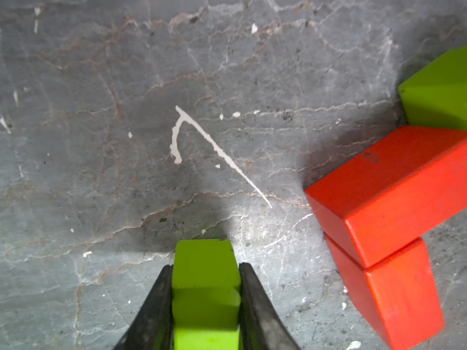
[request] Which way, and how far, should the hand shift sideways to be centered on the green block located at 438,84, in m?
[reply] right by 0.095 m
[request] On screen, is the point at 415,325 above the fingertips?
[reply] no
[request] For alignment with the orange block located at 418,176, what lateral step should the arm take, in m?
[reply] right by 0.082 m
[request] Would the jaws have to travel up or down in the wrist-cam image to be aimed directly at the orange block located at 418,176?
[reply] up
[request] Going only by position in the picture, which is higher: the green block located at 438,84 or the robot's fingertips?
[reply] the green block located at 438,84
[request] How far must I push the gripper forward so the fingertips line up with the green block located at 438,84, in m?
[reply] 0.024 m
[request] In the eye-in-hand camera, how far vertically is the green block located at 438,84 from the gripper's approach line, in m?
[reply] up by 0.081 m
